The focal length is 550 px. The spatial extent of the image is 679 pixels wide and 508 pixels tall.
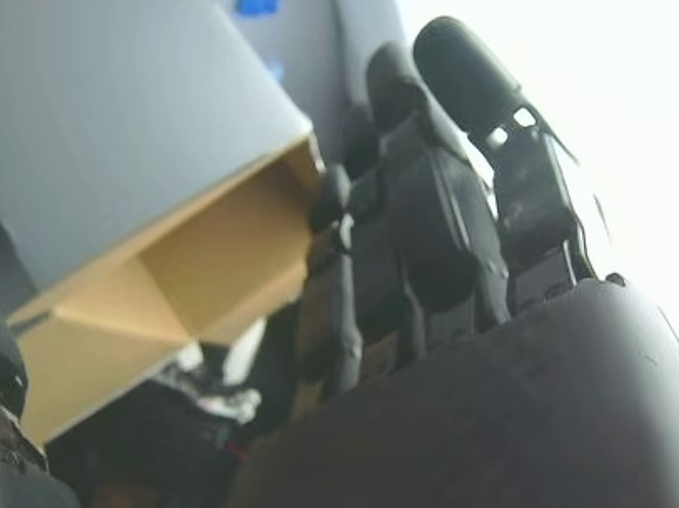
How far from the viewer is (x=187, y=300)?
42.5 centimetres

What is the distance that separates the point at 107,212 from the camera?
246mm

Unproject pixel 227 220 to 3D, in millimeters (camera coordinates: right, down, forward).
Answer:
(-88, -26, 437)

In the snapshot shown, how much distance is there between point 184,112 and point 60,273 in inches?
3.54

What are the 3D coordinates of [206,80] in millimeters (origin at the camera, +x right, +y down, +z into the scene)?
(-61, -79, 257)

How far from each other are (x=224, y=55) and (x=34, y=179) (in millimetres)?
103

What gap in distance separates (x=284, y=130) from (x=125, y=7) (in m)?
0.104

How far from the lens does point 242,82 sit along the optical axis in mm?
254

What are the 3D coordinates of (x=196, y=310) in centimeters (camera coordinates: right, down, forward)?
(-11.0, 4.4, 42.3)

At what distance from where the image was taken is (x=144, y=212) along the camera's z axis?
244mm

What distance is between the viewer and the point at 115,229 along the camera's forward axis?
9.59 inches

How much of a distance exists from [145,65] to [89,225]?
8.0 cm

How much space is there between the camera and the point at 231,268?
1.403 ft

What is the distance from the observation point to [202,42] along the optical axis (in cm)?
26.2

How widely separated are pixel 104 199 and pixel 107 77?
6.0 cm

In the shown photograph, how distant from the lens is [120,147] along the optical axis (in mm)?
253

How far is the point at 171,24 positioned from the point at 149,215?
0.311 feet

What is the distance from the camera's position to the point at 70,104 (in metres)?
0.262
